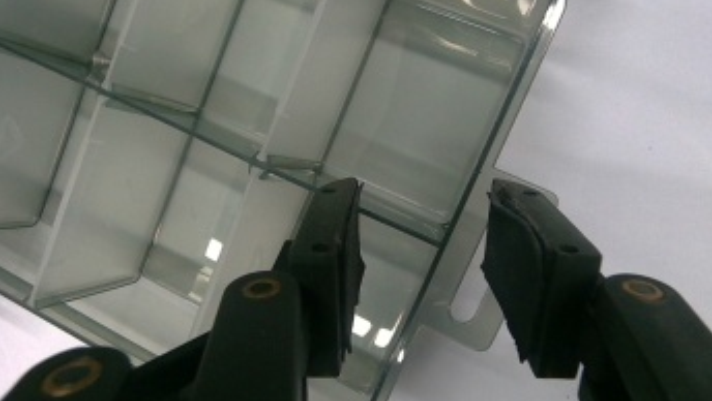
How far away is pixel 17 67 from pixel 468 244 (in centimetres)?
15.1

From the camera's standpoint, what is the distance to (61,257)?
132 millimetres

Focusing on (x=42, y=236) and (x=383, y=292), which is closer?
(x=383, y=292)

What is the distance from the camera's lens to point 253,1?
0.155 m

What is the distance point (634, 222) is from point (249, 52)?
0.439 feet

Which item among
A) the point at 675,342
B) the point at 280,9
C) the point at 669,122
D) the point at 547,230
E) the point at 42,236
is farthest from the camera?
the point at 42,236

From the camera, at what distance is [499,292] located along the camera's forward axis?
0.098m

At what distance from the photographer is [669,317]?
5.9cm

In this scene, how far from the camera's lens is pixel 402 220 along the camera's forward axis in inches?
5.45

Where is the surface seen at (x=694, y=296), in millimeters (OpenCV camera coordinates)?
(98, 28, 122)

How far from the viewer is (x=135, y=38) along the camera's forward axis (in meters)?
0.124

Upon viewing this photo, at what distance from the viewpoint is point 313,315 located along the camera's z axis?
0.074 meters

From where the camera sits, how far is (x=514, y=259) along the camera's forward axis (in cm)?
8.2

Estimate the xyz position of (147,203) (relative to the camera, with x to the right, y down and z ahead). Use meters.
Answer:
(-0.070, 0.001, 0.157)

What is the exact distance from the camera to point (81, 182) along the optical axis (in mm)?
128

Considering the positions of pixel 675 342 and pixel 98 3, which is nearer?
pixel 675 342

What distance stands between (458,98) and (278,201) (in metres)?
0.063

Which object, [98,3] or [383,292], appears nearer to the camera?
[383,292]

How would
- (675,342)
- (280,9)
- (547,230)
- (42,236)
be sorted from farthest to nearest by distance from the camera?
(42,236) > (280,9) > (547,230) > (675,342)

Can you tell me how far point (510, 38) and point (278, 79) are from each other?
76 mm

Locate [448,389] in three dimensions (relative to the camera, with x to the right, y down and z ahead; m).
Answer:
(0.030, 0.061, 0.141)

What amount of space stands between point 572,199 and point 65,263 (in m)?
0.150

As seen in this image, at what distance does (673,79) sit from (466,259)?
0.283ft
